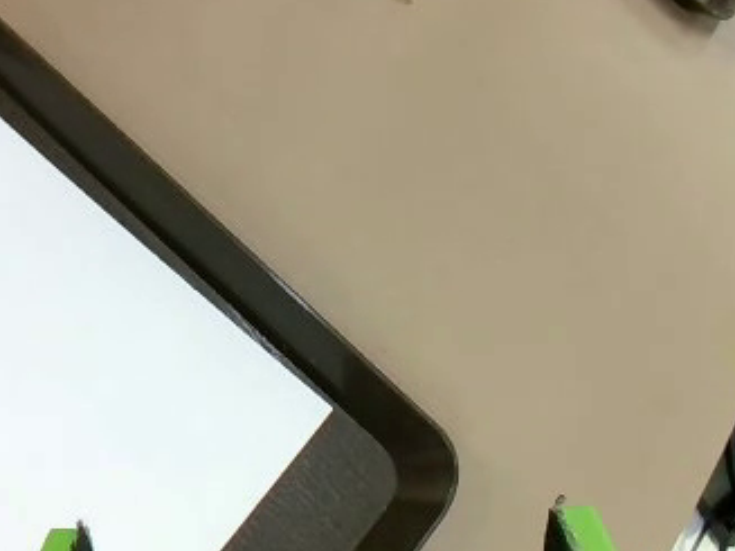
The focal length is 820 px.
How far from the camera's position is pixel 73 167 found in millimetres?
385

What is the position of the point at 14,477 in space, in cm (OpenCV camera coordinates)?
(-15.5, 9.0, 33.0)

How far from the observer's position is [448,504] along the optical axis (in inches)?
15.55

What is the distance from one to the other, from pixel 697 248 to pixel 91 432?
0.432m

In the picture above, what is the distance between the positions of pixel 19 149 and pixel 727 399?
479 millimetres

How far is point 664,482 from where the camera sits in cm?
48.8

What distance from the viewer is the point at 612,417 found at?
48.4 cm

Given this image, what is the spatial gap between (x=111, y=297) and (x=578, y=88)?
1.172 feet

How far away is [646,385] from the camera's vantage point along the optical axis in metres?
0.504

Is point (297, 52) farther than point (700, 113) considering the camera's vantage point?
No

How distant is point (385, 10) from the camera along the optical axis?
507 mm

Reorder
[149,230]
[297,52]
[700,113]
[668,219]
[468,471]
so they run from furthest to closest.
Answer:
[700,113]
[668,219]
[297,52]
[468,471]
[149,230]

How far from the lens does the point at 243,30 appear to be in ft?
1.504

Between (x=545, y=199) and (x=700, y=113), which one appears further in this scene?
(x=700, y=113)

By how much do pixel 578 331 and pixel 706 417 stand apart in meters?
0.123

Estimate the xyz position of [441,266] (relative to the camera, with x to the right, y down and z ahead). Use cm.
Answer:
(4.3, -0.5, 46.4)

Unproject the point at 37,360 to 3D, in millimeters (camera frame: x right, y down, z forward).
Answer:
(-151, 39, 351)

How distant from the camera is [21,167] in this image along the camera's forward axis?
0.374 meters

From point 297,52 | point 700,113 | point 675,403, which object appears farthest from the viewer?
point 700,113

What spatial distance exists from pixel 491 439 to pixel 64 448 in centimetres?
22.9

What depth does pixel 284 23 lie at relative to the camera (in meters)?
0.471

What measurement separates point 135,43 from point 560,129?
282 mm

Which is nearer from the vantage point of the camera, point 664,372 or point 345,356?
point 345,356
